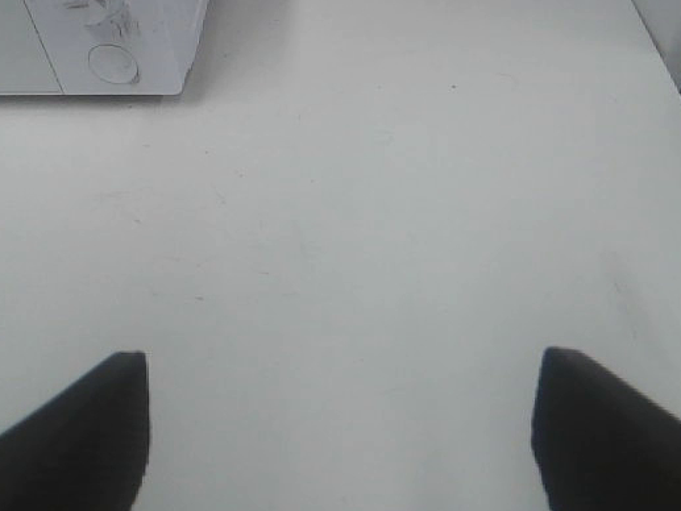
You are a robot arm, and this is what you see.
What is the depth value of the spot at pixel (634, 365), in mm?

About 389 millimetres.

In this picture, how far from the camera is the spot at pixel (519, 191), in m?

I'd say 0.472 metres.

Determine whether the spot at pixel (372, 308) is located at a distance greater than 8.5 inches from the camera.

Yes

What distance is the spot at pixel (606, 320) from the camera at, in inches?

Roughly 16.0 inches from the viewpoint.

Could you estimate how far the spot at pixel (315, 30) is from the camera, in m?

Roughly 0.593 metres.

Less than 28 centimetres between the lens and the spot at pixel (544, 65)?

No

